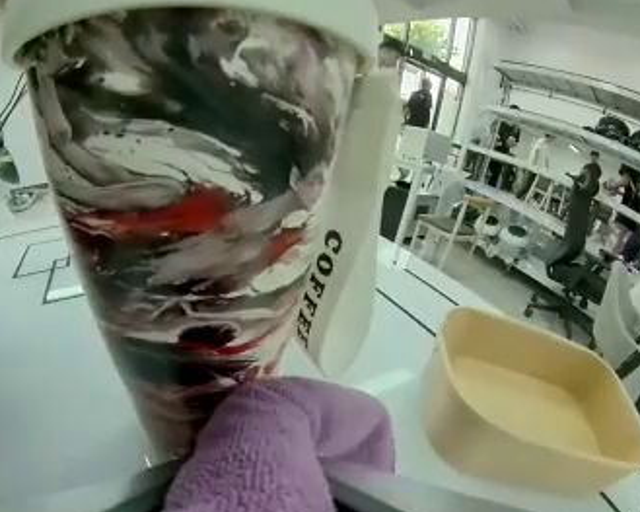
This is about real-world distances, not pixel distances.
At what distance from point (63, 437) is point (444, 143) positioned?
10.443 feet

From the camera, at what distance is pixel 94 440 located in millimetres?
112

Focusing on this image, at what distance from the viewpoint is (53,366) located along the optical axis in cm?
14.4

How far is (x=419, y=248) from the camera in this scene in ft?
9.667

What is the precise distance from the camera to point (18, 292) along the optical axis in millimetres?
201

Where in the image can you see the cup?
(197, 226)

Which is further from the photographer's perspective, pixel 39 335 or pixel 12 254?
pixel 12 254

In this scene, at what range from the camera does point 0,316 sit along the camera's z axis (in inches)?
6.63

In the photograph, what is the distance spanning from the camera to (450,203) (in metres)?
3.070

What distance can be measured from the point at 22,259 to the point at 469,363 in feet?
1.658

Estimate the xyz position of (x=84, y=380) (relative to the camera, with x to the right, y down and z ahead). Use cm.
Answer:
(-15.6, 8.0, 14.4)

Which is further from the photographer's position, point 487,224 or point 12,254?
point 487,224

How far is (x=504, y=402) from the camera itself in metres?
0.205

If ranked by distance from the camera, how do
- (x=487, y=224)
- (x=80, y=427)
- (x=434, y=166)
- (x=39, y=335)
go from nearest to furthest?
(x=80, y=427) → (x=39, y=335) → (x=434, y=166) → (x=487, y=224)

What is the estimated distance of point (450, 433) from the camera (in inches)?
6.05

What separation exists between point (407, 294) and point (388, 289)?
0.023 metres

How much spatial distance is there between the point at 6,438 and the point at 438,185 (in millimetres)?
3119

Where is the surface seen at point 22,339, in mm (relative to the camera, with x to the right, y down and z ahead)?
(-238, 59, 155)
